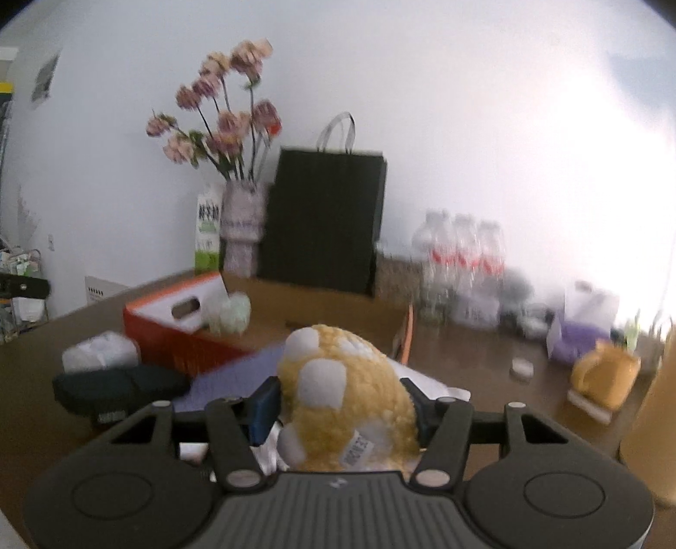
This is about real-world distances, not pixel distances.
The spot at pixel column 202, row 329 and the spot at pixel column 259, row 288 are 12.1 cm apart.
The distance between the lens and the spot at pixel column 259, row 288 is 53.6 cm.
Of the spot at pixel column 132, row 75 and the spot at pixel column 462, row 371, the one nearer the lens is the spot at pixel column 462, row 371.
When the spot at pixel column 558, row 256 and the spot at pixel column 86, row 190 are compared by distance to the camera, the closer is the spot at pixel column 558, row 256.
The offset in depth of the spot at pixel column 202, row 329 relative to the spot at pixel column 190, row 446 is 25.4 cm.
